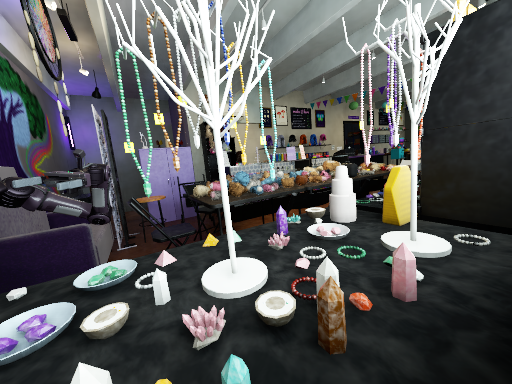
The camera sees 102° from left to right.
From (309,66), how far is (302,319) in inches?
196.17

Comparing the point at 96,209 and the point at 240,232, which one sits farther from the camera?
the point at 96,209

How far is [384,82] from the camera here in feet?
17.59

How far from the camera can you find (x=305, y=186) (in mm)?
2159

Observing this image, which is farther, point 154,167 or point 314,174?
point 154,167

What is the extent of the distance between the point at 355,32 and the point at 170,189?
4171 mm

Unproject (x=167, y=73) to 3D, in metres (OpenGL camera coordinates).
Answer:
(-1.805, 2.417, -4.248)

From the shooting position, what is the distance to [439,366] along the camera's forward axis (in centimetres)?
24.6

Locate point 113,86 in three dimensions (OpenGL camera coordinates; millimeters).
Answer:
(-2599, 1924, -3797)

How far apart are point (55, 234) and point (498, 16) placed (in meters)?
2.51

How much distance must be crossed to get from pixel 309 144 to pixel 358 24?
3.21 m

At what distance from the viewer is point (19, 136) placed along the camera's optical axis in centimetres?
260.6

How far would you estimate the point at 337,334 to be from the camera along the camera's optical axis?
0.27 metres

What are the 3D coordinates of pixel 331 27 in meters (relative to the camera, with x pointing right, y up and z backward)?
(1.167, 2.543, -3.219)

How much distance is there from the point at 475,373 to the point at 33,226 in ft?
9.98

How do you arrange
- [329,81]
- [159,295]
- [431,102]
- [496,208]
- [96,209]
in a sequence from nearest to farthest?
[159,295] → [496,208] → [431,102] → [96,209] → [329,81]

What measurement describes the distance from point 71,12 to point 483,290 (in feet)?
13.27

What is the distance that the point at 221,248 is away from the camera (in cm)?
65.4

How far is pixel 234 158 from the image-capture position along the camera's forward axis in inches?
184.00

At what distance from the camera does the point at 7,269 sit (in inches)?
56.79

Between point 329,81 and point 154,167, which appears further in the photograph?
point 329,81

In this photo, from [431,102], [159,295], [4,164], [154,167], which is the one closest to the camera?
[159,295]

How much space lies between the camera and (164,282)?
0.41 m
